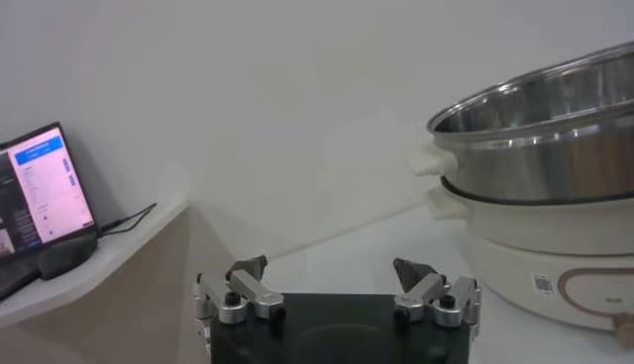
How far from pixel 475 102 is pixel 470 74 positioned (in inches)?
8.07

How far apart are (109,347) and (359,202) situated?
0.750 metres

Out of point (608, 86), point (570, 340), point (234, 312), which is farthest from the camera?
point (608, 86)

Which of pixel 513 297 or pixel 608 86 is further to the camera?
pixel 608 86

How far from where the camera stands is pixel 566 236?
294mm

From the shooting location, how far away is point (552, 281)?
0.324 meters

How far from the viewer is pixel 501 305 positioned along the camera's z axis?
40.1 cm

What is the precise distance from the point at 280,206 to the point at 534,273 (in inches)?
19.76

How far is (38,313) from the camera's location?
0.393 m

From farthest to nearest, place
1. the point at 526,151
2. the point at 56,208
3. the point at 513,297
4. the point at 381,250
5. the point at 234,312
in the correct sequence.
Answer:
the point at 56,208
the point at 381,250
the point at 513,297
the point at 526,151
the point at 234,312

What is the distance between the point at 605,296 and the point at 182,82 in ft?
2.374

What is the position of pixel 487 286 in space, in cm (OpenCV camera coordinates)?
(22.8, 13.9, 43.6)

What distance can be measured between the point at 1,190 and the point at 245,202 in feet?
1.667

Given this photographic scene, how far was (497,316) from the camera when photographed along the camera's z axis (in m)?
0.389

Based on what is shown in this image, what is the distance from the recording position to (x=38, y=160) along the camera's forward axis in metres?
0.676

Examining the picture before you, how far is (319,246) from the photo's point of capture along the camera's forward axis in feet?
2.366

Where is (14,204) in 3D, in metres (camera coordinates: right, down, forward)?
(-0.643, 0.044, 0.682)

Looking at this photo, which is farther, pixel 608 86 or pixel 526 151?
pixel 608 86

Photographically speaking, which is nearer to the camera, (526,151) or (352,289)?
(526,151)

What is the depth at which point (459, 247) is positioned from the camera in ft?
1.755

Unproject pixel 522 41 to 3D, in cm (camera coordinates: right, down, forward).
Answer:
(39.5, -27.6, 62.5)

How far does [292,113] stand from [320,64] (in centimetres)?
11.1

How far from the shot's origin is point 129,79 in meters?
0.663
